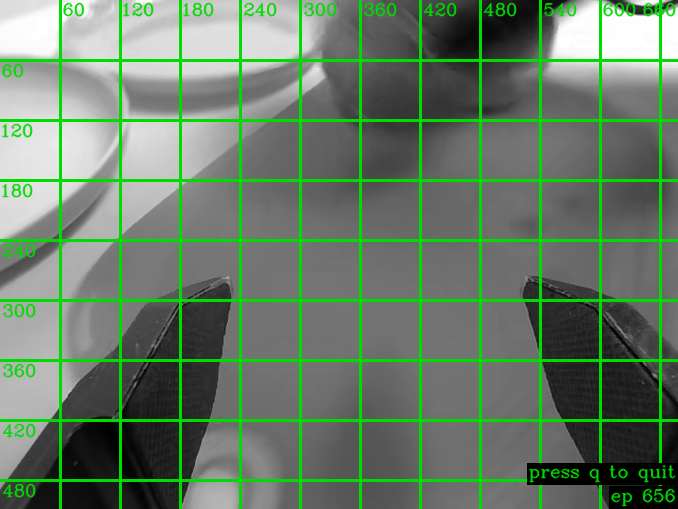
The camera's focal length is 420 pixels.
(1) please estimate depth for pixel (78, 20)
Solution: 312 mm
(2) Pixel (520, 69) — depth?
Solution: 232 mm
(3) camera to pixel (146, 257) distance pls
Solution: 176 mm
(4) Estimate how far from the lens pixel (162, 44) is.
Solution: 321 mm
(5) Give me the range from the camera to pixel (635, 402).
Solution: 63 mm
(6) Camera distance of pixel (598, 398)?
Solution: 72 mm
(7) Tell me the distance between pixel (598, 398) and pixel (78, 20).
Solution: 397 mm
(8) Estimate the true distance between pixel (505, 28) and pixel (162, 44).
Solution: 272 mm
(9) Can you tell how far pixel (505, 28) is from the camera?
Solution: 153 mm
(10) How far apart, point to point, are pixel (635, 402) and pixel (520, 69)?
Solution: 219 mm
